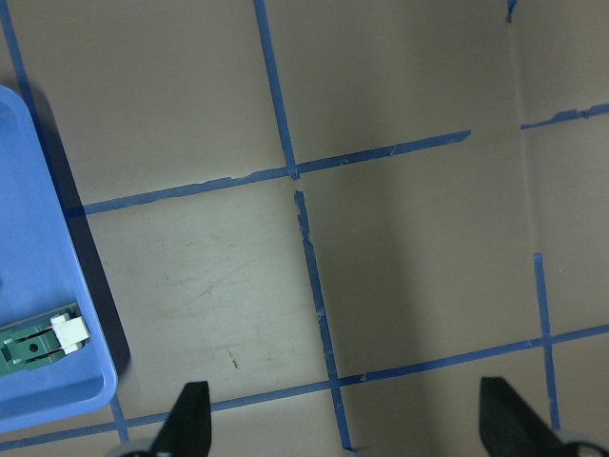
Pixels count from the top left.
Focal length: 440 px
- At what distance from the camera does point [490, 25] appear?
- roughly 0.434m
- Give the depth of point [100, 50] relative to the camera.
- roughly 0.424m
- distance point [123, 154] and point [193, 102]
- roughly 0.088m
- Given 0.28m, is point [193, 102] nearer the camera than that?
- no
